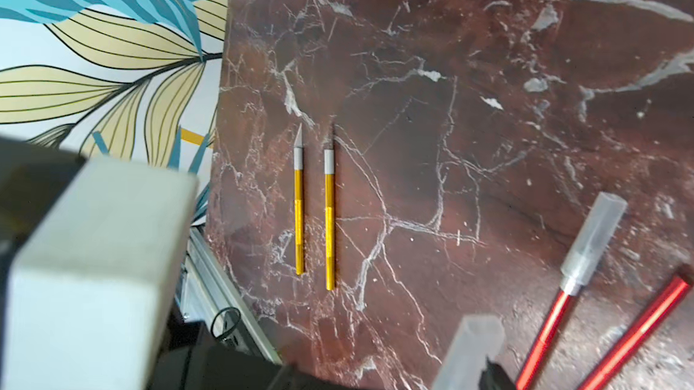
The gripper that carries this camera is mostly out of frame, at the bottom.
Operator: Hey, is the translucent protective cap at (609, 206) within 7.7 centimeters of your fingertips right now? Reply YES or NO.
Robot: NO
